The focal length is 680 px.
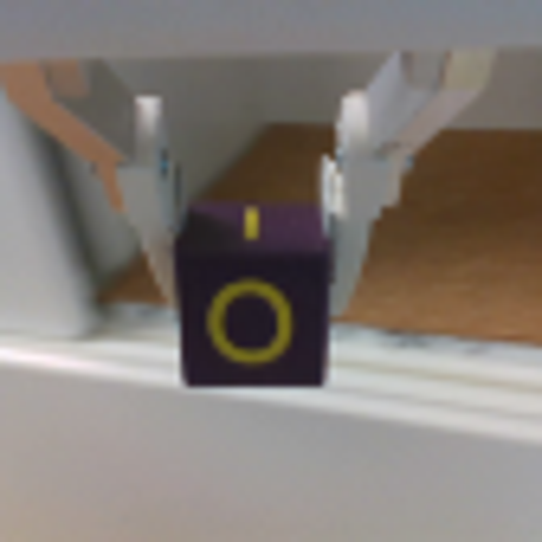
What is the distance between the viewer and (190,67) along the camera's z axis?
41.9cm

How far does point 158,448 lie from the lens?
0.31 metres

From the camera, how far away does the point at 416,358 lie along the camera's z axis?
0.30 m

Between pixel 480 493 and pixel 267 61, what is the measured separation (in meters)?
0.36

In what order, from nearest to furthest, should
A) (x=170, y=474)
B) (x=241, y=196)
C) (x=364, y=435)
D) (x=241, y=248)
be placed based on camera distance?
(x=241, y=248) < (x=364, y=435) < (x=170, y=474) < (x=241, y=196)

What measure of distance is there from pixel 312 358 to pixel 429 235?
0.21 metres

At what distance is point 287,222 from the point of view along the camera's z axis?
7.00 inches

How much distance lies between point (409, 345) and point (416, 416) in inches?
1.64

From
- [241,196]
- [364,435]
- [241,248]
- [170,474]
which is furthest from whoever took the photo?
[241,196]

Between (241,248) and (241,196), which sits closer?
(241,248)

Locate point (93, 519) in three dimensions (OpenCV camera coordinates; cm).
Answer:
(-9.4, 12.7, 35.1)

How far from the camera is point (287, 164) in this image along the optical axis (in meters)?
0.48

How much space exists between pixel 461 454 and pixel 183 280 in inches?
6.22

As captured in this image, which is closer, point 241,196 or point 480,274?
point 480,274

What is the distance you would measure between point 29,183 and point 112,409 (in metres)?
0.11

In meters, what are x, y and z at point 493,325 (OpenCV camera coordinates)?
(0.094, 0.024, 0.298)

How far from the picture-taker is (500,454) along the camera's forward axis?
265 mm

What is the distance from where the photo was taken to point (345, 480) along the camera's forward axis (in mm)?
293

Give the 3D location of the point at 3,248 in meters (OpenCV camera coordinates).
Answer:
(-0.122, -0.011, 0.304)

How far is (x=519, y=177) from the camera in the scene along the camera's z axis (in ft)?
1.44

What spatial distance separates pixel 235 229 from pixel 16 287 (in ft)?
0.59

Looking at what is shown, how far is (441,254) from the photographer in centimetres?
35.6

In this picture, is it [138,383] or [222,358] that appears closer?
[222,358]
